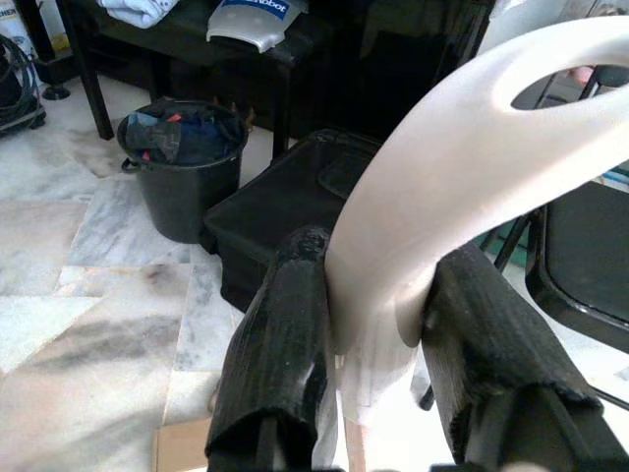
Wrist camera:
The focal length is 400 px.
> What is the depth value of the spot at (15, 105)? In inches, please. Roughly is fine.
46 inches or so.
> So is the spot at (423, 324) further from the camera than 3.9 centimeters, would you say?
Yes
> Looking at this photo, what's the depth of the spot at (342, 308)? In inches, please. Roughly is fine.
3 inches, roughly.
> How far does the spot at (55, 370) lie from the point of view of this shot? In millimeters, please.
Approximately 766 millimeters.
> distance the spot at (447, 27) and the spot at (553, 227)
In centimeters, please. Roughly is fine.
~55 centimeters
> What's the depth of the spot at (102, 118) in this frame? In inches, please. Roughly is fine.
Around 48 inches.
